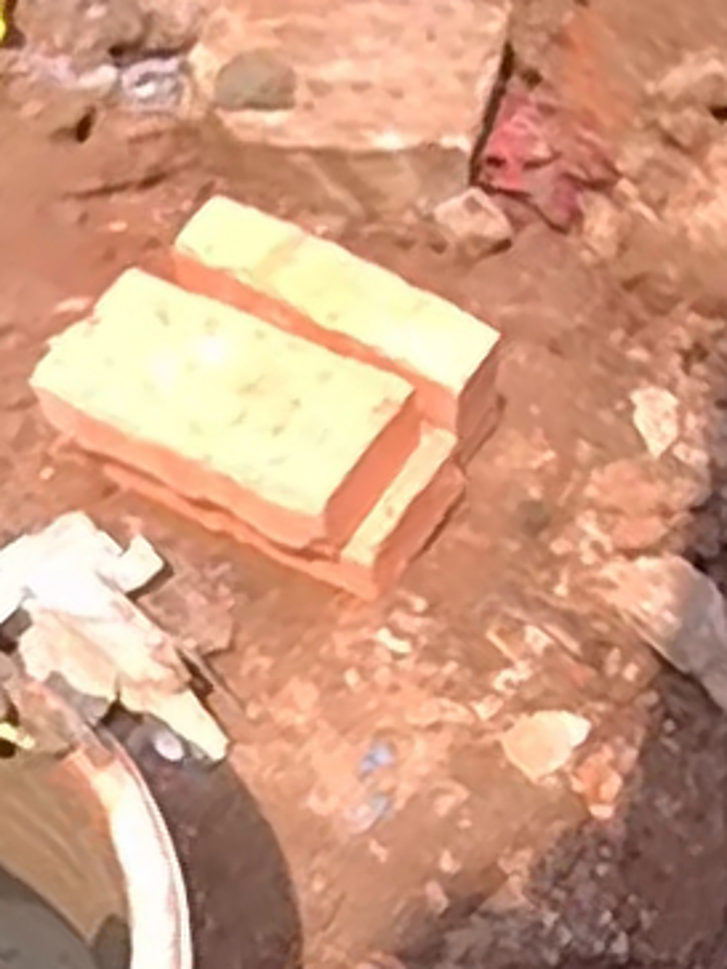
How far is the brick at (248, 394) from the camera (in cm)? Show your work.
Endpoints: (67, 330), (389, 486)
Physical size ≈ 19.4 cm
Apparent size = √((389 - 67)² + (486 - 330)²) = 358 px
Focal length ≈ 1570 px
Distance from the camera = focal length × physical size / apparent size = 1570 × 19.4 / 358 = 85.1 cm
